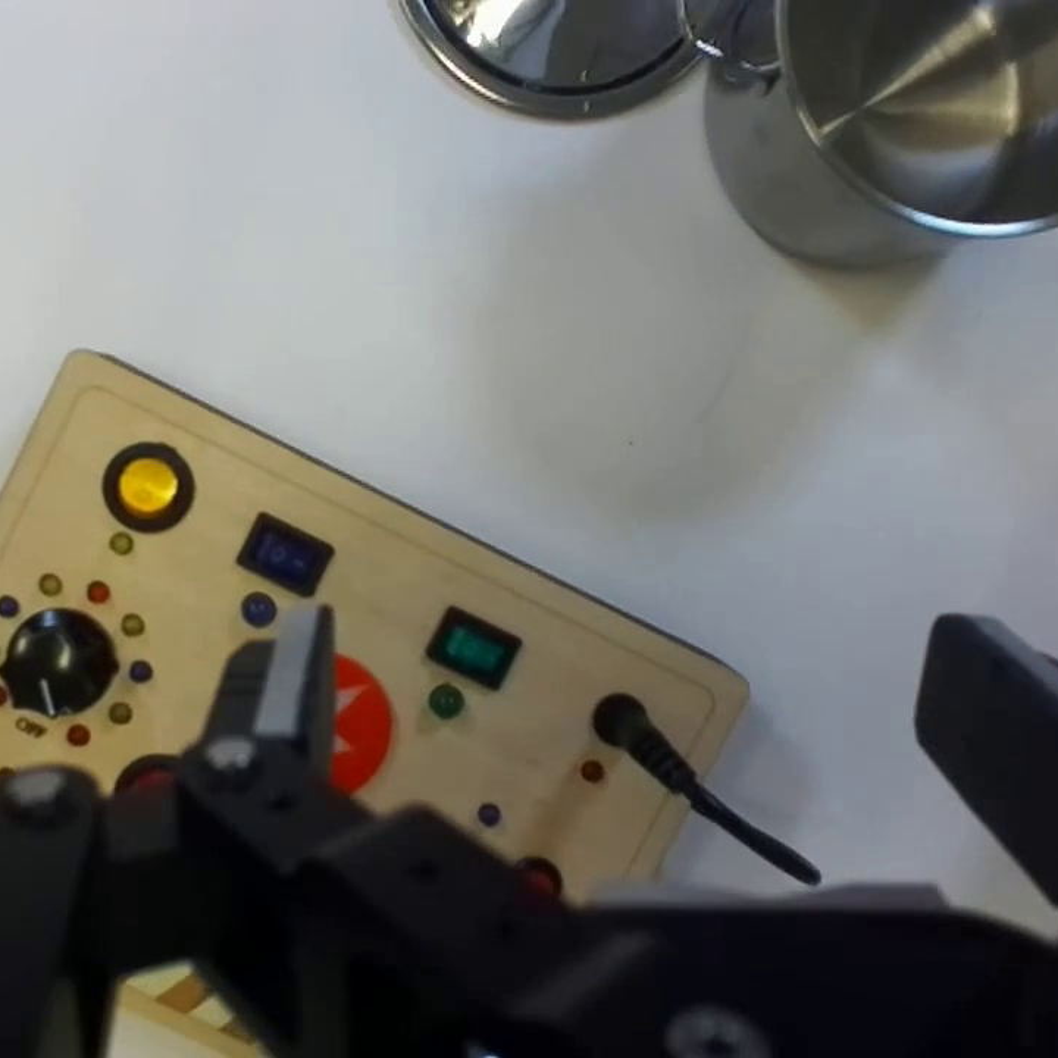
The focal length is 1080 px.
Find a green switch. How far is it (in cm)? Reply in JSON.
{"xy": [472, 645], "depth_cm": 27.3}
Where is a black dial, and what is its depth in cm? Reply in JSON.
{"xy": [59, 660], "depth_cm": 26.3}
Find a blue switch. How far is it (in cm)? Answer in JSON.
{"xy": [287, 554], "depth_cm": 27.1}
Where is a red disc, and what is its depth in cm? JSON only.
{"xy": [363, 723], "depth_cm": 27.4}
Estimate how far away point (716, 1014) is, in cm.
7.4
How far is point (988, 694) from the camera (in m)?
0.144
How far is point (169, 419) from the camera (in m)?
0.270
